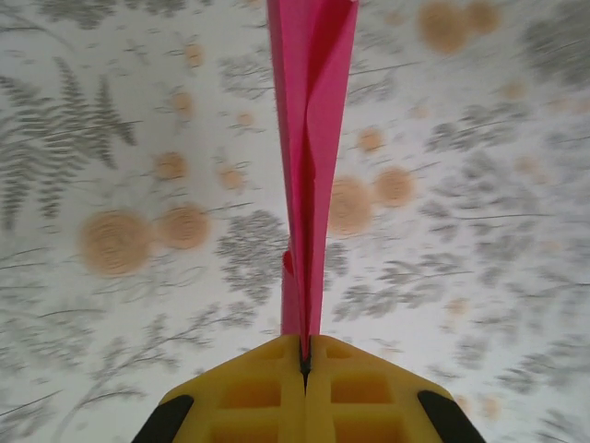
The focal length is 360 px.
Q: between the spot at pixel 449,167 and the spot at pixel 53,140 which is further from camera
A: the spot at pixel 449,167
Q: between the spot at pixel 253,223 and the spot at pixel 569,57 which is further from camera
A: the spot at pixel 569,57
Q: between the spot at pixel 41,398 and the spot at pixel 217,21 which is further from camera
A: the spot at pixel 217,21
